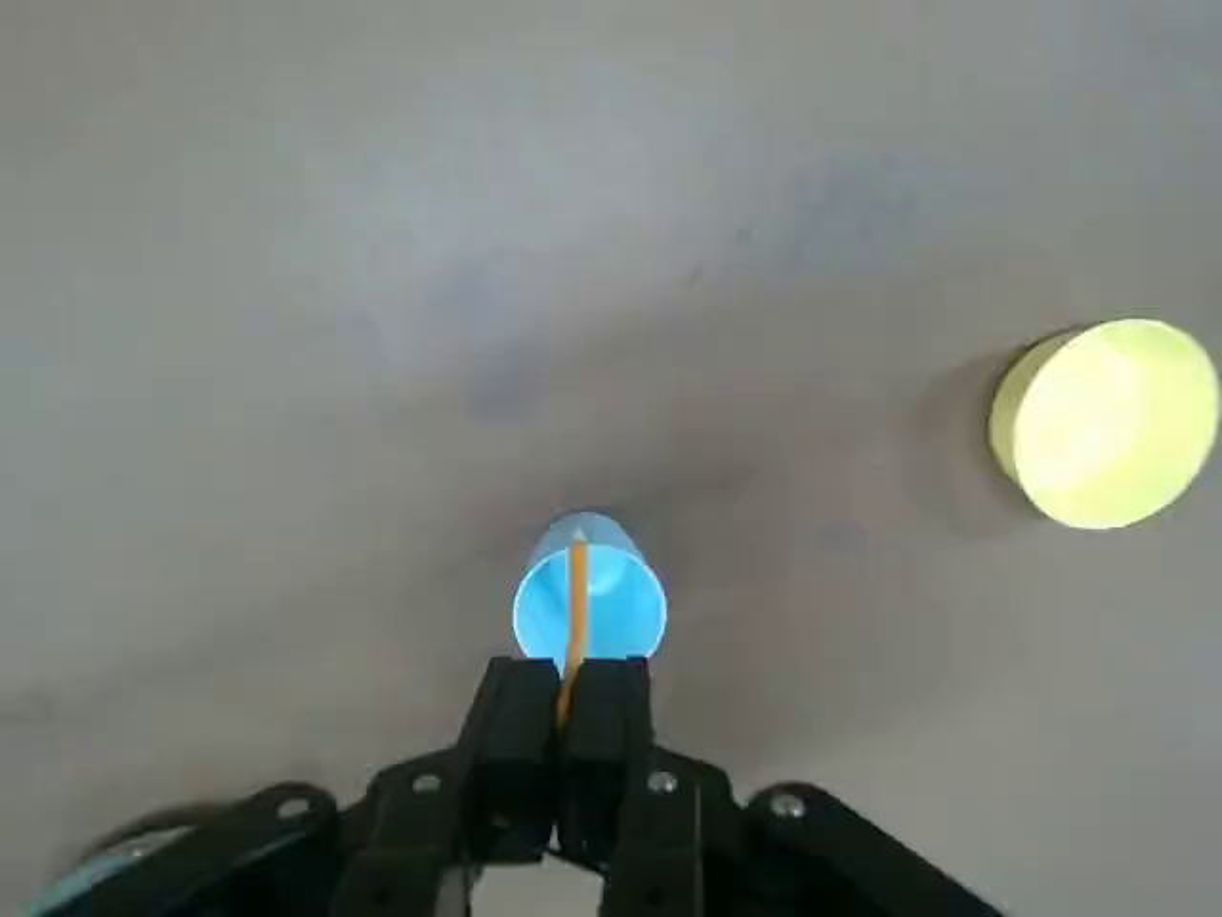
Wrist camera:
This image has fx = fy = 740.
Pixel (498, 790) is 0.321 m above the tabletop.
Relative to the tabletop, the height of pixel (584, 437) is 0.000 m.
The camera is 0.417 m above the tabletop.
